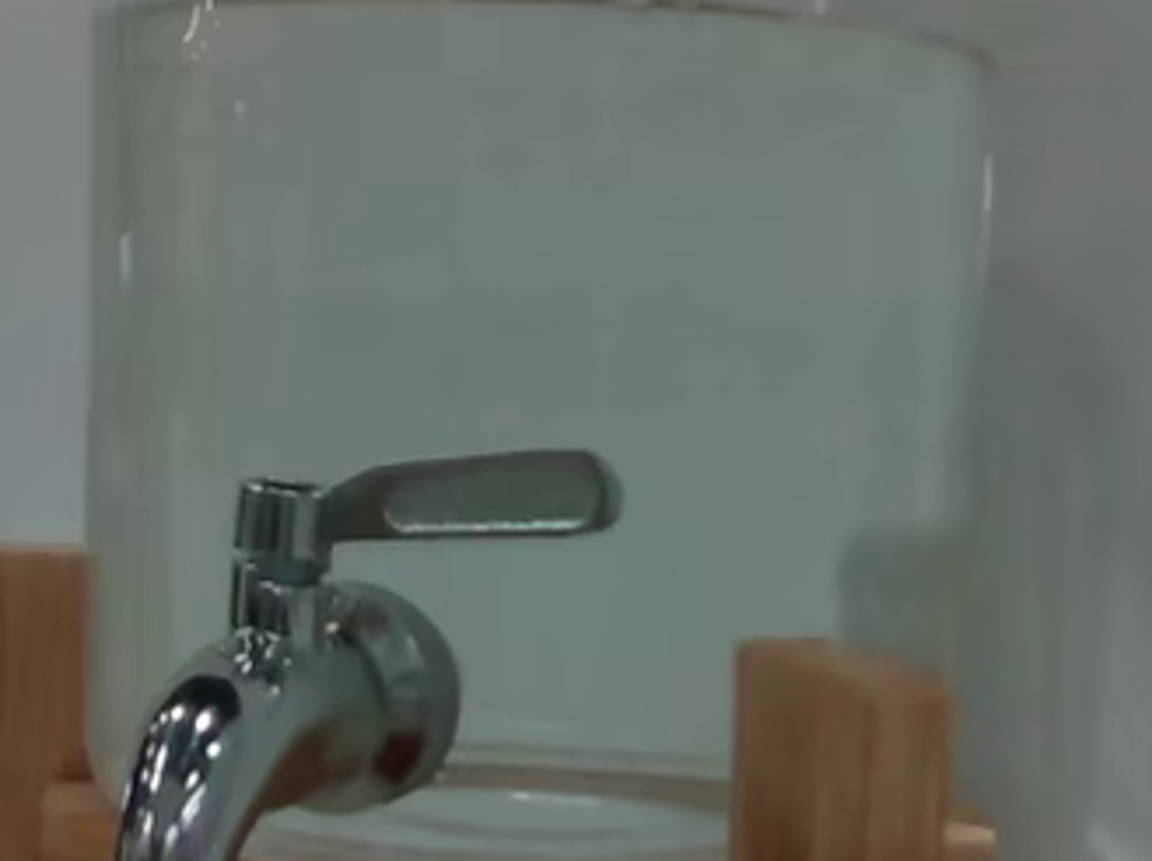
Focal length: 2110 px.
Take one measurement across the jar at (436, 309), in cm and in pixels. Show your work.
Physical span ≈ 14.1 cm
Opposite edges: (97, 302), (976, 321)
Apparent span = sqrt((976 - 97)^2 + (321 - 302)^2) = 879 px
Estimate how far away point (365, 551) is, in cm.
30.5
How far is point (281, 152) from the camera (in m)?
0.309
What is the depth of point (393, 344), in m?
0.306
